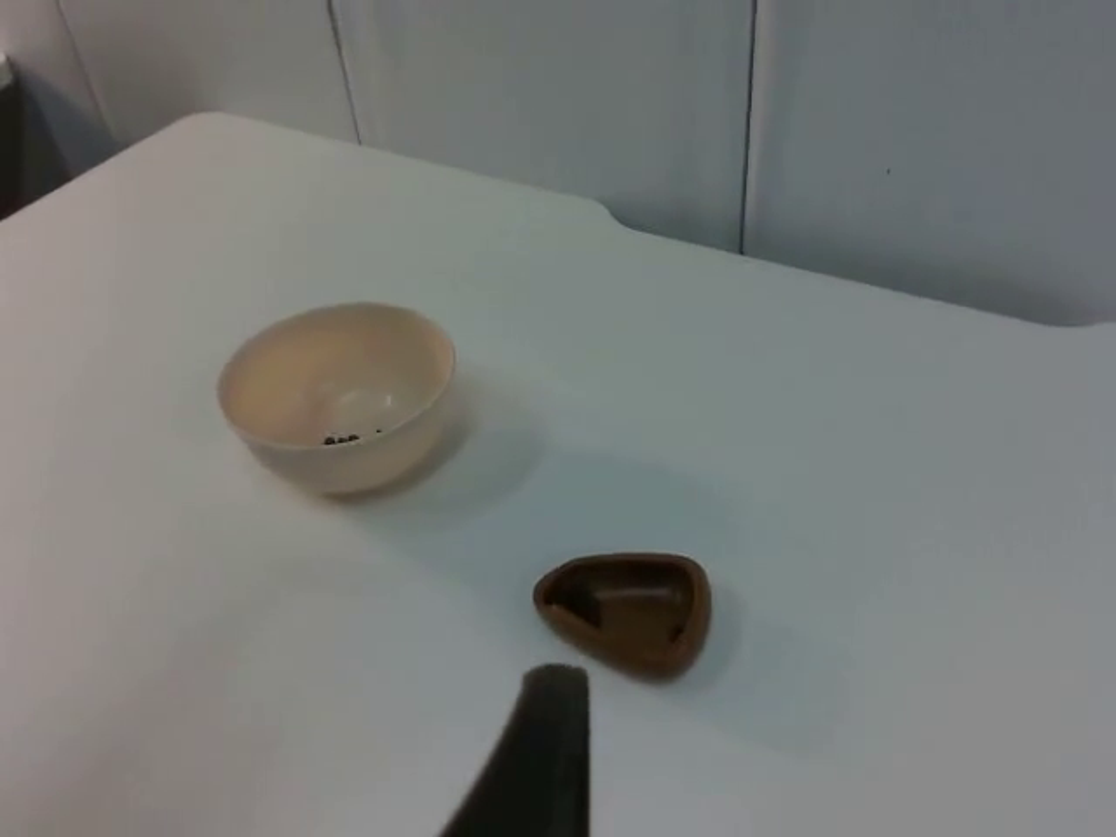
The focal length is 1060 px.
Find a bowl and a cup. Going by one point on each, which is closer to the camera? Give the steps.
Bowl: at (337, 394), depth ~ 72.0 cm
Cup: at (625, 609), depth ~ 57.8 cm
Depths: 57.8 < 72.0
Closer: cup
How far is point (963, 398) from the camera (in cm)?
69.9
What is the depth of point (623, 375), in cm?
74.1
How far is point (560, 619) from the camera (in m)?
0.561
